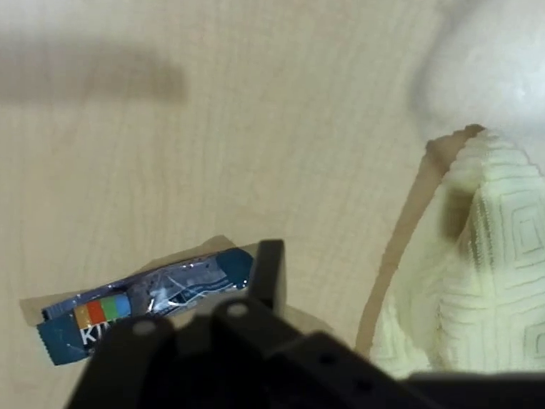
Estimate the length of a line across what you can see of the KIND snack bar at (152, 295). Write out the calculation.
Actual span ≈ 15.2 cm
Edge pixels: (43, 342), (248, 254)
Span in pixels = √((248 − 43)² + (342 − 254)²) = 223 px
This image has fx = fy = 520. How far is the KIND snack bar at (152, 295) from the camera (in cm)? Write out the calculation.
Depth = focal length × actual span / span in pixels = 520 × 15.2 / 223 = 35.4 cm
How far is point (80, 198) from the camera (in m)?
0.368
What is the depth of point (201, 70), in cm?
34.6
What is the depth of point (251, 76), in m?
0.351
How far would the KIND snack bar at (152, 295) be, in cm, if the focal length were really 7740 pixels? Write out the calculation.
Depth = focal length × actual span / span in pixels = 7740 × 15.2 / 223 = 527.6 cm
